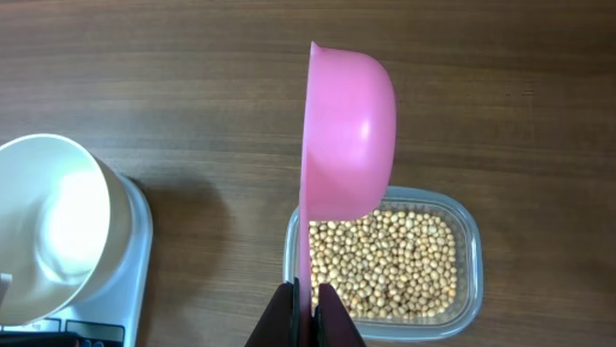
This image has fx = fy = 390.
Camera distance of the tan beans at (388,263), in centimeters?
Somewhere near 34 cm.

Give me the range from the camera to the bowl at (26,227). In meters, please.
Roughly 0.40 m.

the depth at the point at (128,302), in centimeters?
It's 39 cm away.

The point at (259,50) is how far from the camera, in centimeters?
Somewhere near 47 cm.

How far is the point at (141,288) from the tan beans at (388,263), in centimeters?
Straight line: 25 cm.

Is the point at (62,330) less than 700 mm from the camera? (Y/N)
Y

